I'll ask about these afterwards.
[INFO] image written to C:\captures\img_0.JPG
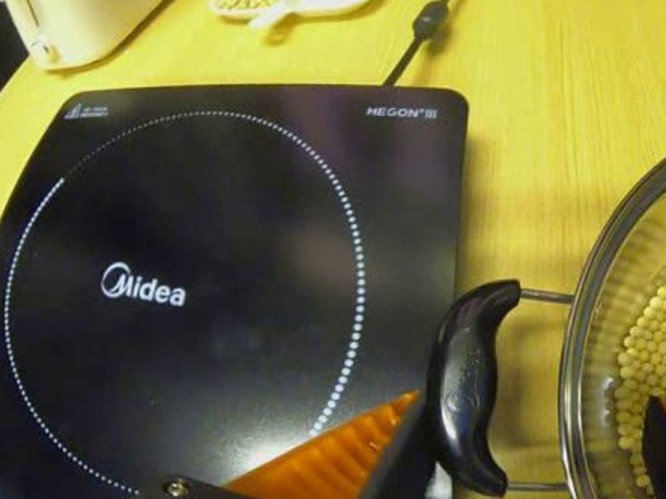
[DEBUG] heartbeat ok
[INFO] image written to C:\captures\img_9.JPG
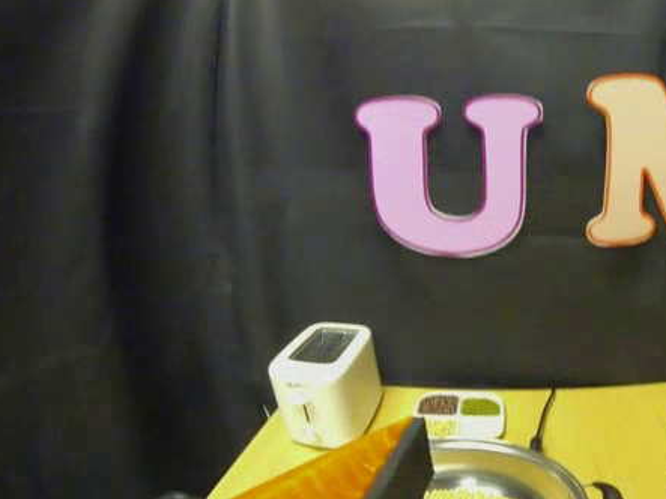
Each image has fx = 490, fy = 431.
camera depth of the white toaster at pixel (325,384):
67.5cm
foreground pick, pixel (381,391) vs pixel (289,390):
pixel (289,390)
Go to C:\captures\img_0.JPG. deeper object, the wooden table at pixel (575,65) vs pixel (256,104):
the wooden table at pixel (575,65)
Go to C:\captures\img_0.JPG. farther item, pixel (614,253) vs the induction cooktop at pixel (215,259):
the induction cooktop at pixel (215,259)
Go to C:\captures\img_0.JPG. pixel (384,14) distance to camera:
33.8cm
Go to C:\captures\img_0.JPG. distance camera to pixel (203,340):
18.8cm
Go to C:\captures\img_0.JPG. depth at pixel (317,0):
34.2cm
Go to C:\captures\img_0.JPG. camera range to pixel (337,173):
21.1cm
